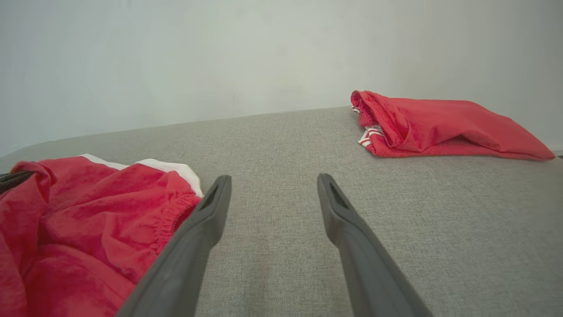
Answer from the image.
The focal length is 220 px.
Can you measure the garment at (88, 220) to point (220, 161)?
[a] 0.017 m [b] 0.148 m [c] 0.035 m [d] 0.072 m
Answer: [b]
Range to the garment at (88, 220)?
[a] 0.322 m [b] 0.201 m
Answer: [b]
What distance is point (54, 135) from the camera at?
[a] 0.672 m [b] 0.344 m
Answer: [a]
